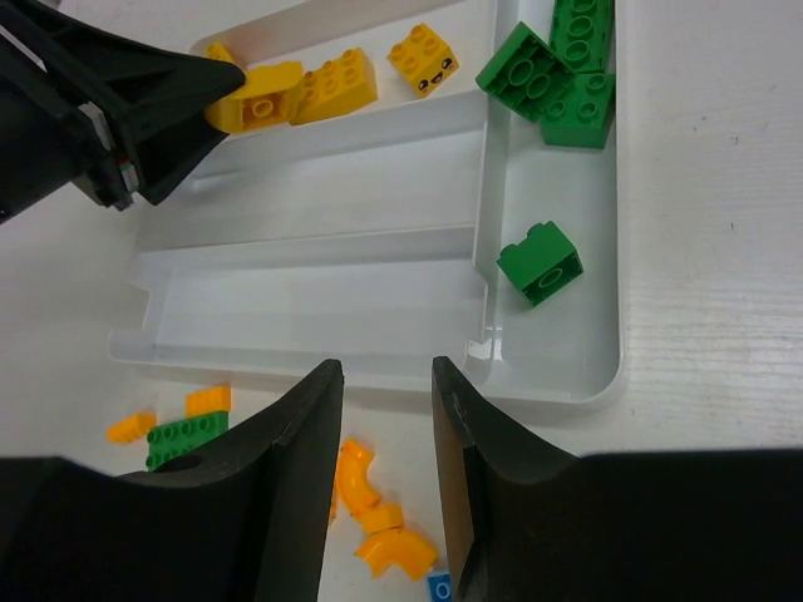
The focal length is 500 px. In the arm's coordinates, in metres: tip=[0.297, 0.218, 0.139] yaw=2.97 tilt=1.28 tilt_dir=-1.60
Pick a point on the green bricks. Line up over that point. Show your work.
Green bricks: pixel (540, 264)
Where the gripper would land: (498, 418)
Gap right in the image ≈ 0.036 m
Gap up in the image ≈ 0.061 m
Image right, in the arm's axes = (cos(yaw), sin(yaw)) = (cos(2.97), sin(2.97)) = (-0.985, 0.171)
Image up, in the arm's axes = (-sin(yaw), cos(yaw)) = (-0.171, -0.985)
Move = gap right × image right + gap up × image up = 0.036 × (-0.985, 0.171) + 0.061 × (-0.171, -0.985) = (-0.046, -0.054) m
Goal = tip + move = (0.297, 0.218) + (-0.046, -0.054) = (0.251, 0.164) m
Length of the move = √((-0.046)² + (-0.054)²) = 0.071 m
Lined up before moving (within 0.02 m)? 0.071 ≥ 0.02, so no
